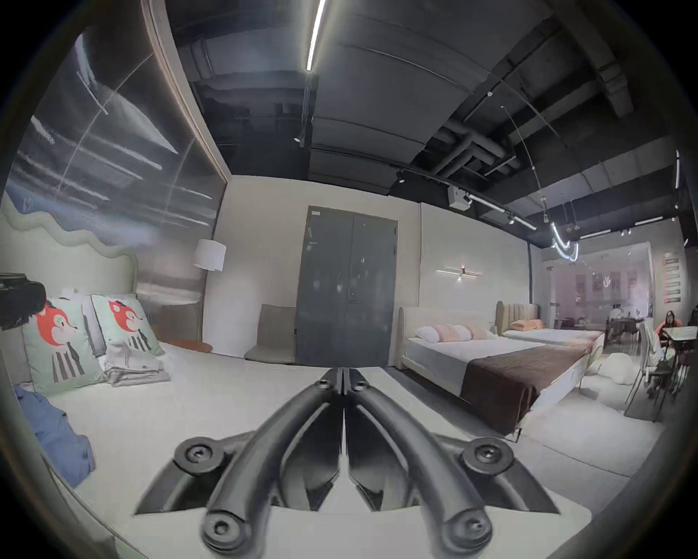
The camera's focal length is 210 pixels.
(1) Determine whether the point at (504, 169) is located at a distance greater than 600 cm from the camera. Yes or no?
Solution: no
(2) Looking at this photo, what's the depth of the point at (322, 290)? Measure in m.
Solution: 2.870 m
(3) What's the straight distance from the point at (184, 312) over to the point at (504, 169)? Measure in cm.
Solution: 546.0 cm
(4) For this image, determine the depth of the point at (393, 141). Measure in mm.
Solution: 1983 mm
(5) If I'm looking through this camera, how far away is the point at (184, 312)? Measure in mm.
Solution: 1926 mm
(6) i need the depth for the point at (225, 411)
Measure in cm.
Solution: 56.1 cm
